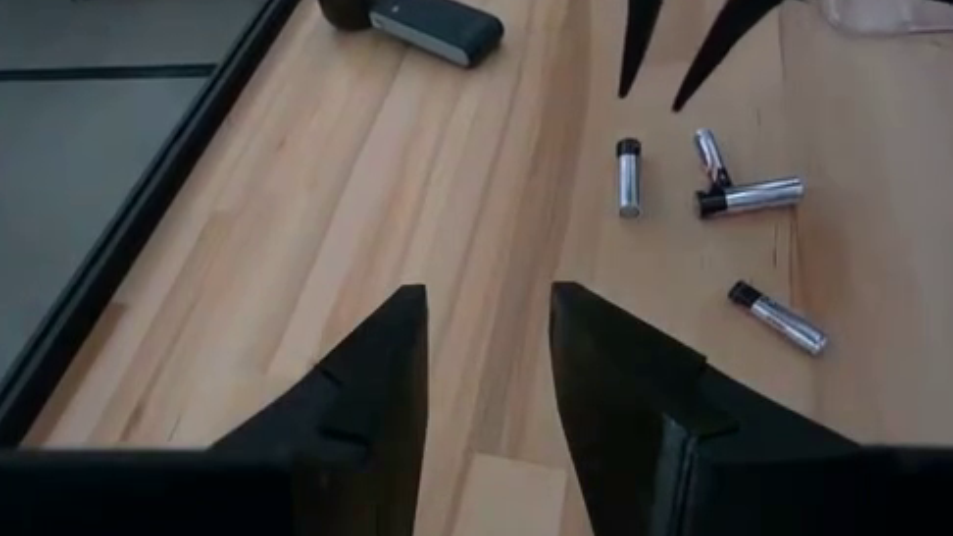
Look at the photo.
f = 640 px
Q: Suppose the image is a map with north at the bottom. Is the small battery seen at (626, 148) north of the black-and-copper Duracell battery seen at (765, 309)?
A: no
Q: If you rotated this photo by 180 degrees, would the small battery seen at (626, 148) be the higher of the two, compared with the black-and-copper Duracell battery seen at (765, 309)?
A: no
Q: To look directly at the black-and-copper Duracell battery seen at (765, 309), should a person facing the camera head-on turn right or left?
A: left
